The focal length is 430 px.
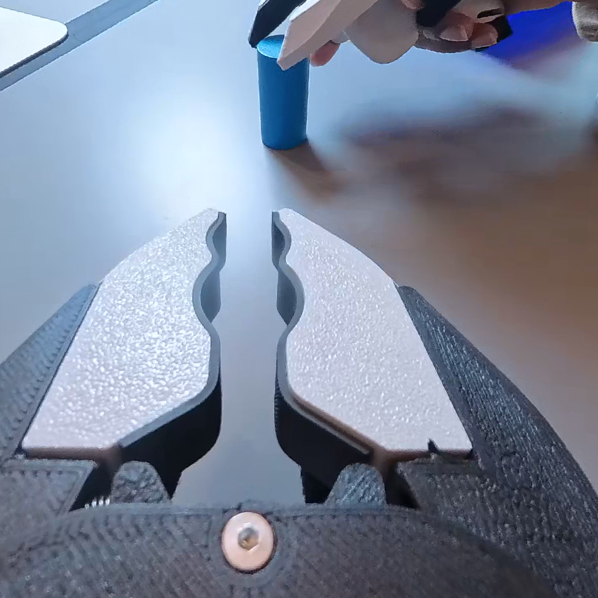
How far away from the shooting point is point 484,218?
24.1 cm

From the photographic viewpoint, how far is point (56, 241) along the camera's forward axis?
21.9cm

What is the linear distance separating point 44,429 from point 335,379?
0.154 feet

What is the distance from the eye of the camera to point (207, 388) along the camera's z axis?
74 mm

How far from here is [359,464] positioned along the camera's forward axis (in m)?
0.07

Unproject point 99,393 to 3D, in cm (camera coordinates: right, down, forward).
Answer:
(-3.3, 1.5, 7.0)

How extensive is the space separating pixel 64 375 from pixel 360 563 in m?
0.05

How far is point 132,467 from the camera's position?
0.202 ft

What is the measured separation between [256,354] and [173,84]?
0.24 metres

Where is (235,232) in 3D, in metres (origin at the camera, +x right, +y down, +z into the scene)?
(-0.036, -0.037, 0.228)

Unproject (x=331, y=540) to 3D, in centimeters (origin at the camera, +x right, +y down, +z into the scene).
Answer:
(0.3, 2.7, 5.5)

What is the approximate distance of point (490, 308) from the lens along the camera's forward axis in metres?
0.21

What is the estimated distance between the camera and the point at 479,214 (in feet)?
0.80

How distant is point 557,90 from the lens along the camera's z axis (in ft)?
1.03

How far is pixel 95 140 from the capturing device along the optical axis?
0.878 feet
